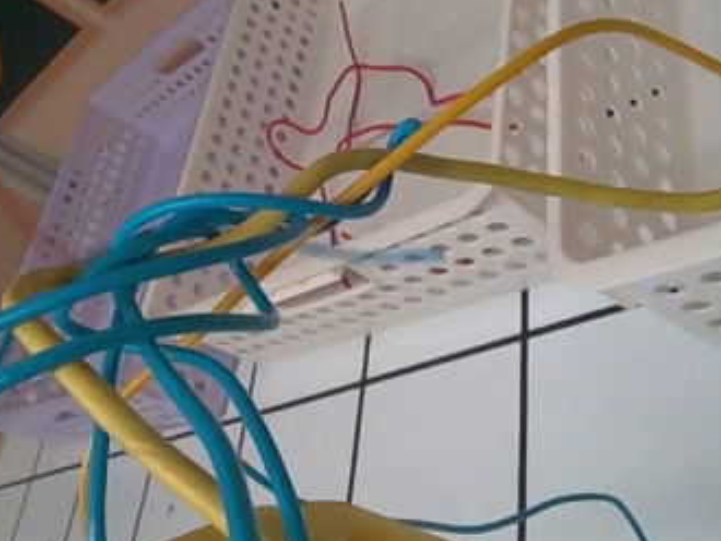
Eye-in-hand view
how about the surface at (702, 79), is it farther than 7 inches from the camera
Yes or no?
Yes.
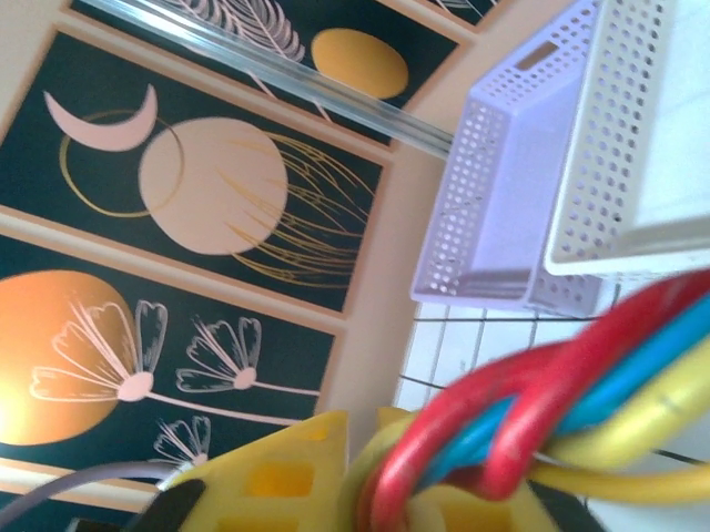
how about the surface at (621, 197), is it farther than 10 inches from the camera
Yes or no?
Yes.
